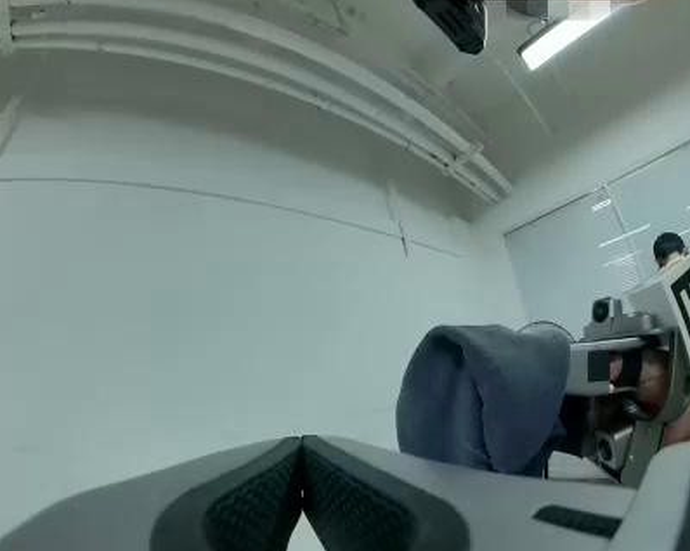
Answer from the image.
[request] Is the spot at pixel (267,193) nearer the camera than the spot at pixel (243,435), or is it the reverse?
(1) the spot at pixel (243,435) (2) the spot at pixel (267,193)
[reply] (1) the spot at pixel (243,435)
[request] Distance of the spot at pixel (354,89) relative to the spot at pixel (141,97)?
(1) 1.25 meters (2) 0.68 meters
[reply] (1) 1.25 meters
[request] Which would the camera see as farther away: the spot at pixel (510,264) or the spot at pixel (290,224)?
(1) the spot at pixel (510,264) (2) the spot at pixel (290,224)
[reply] (1) the spot at pixel (510,264)
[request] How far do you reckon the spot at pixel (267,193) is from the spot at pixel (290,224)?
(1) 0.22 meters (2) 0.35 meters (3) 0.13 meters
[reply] (1) 0.22 meters
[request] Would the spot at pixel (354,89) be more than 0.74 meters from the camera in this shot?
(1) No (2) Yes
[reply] (2) Yes
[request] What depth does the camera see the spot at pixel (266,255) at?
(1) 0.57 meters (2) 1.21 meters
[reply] (2) 1.21 meters
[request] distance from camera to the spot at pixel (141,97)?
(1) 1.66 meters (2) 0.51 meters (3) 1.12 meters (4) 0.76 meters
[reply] (3) 1.12 meters
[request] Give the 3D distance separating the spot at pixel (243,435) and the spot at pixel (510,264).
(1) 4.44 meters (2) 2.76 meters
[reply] (2) 2.76 meters
